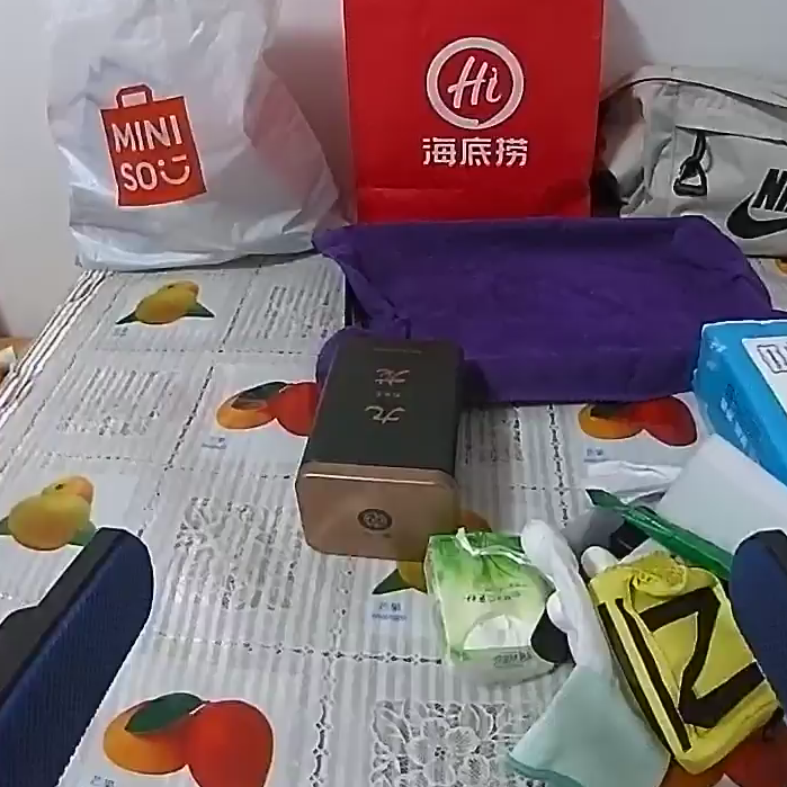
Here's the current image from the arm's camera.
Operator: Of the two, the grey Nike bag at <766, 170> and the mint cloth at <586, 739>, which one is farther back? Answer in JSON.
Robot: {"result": "grey Nike bag"}
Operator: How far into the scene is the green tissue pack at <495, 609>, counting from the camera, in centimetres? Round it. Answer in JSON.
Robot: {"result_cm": 31}
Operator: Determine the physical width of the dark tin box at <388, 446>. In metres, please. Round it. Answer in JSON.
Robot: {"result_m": 0.08}
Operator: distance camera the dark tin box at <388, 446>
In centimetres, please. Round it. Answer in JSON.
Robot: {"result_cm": 35}
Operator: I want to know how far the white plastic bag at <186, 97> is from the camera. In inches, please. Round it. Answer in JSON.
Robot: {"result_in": 20}
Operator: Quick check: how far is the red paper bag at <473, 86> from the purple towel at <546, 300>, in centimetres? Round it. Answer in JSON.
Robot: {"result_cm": 20}
